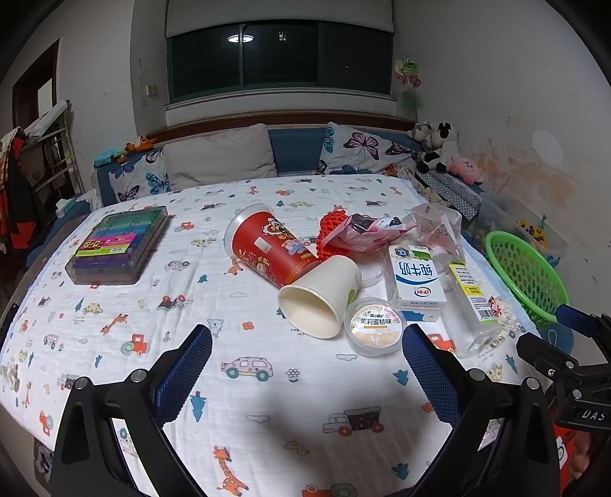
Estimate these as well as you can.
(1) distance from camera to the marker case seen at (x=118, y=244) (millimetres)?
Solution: About 325 millimetres
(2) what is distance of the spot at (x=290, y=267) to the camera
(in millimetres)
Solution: About 267 millimetres
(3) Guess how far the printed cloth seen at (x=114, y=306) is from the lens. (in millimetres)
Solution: About 271 millimetres
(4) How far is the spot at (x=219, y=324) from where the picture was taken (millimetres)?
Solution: About 263 millimetres
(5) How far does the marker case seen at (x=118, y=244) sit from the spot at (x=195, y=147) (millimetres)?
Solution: About 930 millimetres
